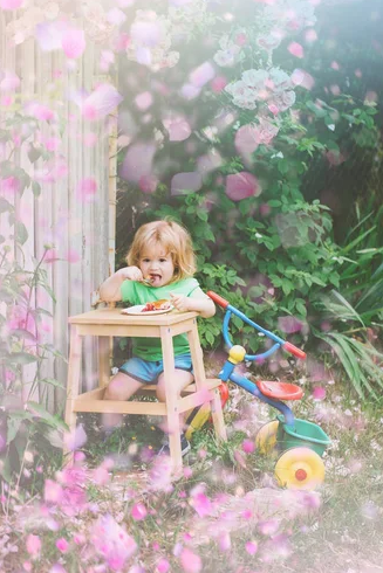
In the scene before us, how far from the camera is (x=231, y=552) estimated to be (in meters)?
2.53

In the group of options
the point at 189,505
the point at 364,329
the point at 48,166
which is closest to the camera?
the point at 189,505

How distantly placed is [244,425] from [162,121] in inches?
59.4

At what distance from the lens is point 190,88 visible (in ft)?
14.5

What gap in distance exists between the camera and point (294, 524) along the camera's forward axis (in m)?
2.77

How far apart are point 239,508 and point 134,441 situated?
28.2 inches

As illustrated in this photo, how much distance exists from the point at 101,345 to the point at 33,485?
107cm

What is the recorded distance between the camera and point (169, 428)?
317cm

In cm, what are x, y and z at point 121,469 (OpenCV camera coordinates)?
(-25, 65, 328)

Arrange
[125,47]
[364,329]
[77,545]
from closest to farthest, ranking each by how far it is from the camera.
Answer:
[77,545]
[125,47]
[364,329]

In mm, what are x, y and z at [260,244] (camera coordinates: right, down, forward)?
(354, -213, 4762)

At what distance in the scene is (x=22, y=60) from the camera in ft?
10.1

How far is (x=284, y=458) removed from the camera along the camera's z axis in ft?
10.5

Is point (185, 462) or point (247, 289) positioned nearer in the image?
point (185, 462)

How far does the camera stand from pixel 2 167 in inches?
106

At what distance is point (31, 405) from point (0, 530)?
1.30ft

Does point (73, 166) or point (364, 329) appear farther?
point (364, 329)

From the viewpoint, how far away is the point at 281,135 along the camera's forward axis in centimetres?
468

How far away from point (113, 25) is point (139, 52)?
1.72 ft

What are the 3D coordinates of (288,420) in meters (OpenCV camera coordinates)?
(0.35, 0.48, 3.37)

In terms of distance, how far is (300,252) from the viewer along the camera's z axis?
4.83m

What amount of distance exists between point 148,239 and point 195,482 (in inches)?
39.2

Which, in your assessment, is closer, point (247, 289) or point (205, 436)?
point (205, 436)
